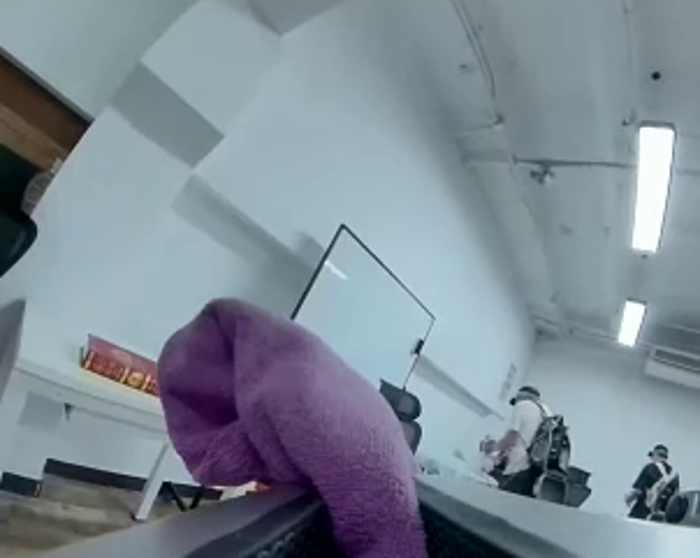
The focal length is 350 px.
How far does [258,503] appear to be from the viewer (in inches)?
3.22

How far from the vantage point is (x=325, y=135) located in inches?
70.94

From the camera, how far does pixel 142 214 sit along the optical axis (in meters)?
1.21

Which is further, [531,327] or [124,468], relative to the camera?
[531,327]

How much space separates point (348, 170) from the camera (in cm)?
196.2

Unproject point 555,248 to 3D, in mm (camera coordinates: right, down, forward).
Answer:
(2331, -372, 3642)

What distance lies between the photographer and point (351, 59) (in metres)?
1.82

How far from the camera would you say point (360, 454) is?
0.281 ft

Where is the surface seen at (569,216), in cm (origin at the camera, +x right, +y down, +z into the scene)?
(216.8, -65.3, 312.5)

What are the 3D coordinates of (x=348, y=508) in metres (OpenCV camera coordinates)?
(-0.001, 0.060, 0.081)

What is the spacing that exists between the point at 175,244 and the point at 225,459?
5.183 ft

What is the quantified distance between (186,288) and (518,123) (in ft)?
8.40

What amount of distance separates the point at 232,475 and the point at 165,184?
4.593 feet

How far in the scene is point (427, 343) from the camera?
290.5 centimetres

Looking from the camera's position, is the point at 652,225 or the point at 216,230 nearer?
the point at 216,230

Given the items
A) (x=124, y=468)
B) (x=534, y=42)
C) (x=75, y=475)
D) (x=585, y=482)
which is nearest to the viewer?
(x=75, y=475)

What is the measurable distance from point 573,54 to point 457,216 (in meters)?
1.53

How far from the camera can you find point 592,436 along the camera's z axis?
405.8cm

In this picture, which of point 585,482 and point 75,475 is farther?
point 585,482

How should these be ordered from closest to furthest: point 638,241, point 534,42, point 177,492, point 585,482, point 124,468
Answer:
point 124,468, point 177,492, point 534,42, point 638,241, point 585,482

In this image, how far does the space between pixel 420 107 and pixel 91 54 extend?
6.512 ft

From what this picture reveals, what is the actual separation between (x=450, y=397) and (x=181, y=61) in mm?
3614

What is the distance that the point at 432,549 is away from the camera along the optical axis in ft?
0.25
